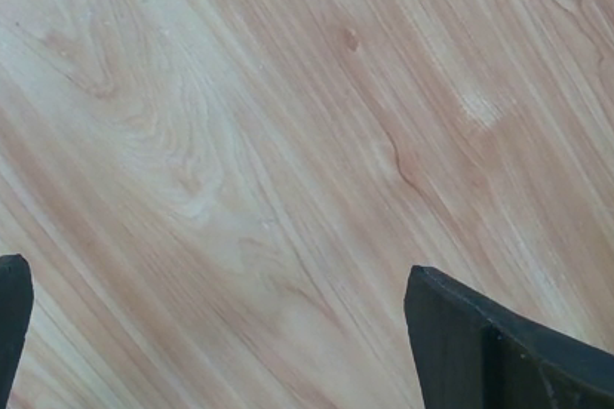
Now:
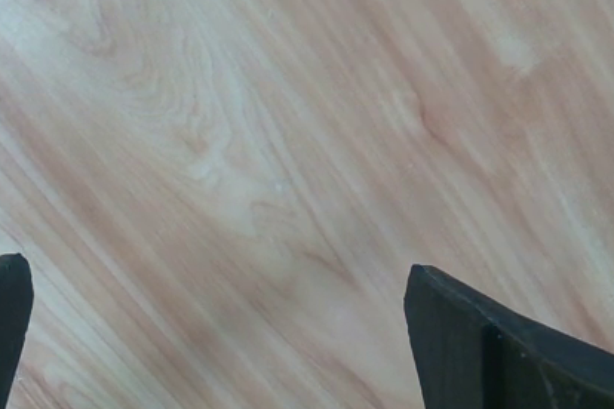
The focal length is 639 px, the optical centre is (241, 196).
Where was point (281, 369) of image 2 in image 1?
[264, 400]
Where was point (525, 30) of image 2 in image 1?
[487, 88]
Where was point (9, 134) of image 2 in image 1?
[12, 169]
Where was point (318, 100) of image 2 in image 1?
[303, 145]
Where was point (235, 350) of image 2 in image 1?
[221, 381]
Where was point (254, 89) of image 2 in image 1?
[245, 134]
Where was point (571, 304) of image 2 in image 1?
hidden
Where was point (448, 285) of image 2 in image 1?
on the gripper
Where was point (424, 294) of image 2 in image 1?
on the gripper
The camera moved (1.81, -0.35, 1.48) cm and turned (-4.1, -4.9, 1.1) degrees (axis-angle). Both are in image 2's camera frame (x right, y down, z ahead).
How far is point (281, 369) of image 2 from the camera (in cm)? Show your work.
In image 1: (264, 400)
Lens distortion: small
Corrected for the turn = (264, 400) rotated by (4.1, 4.9, -1.1) degrees = (321, 351)
Shift in x = 321 − 281 = 40 px
Pixels from centre = 321 − 241 = 80 px
Depth = (focal length × move right − pixels from centre × move ahead) / shift = (639 × 1.81 − 80 × 1.48) / 40 = (1156.59 − 118.4) / 40 = 1038.19 / 40 = 26.0 cm
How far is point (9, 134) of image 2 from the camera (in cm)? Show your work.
In image 1: (12, 169)
Lens distortion: small
Corrected for the turn = (12, 169) rotated by (4.1, 4.9, -1.1) degrees = (70, 128)
Shift in x = 70 − 9 = 61 px
Pixels from centre = 70 − 241 = -171 px
Depth = (focal length × move right − pixels from centre × move ahead) / shift = (639 × 1.81 − (-171) × 1.48) / 61 = (1156.59 − (-253.08)) / 61 = 1409.67 / 61 = 23.1 cm
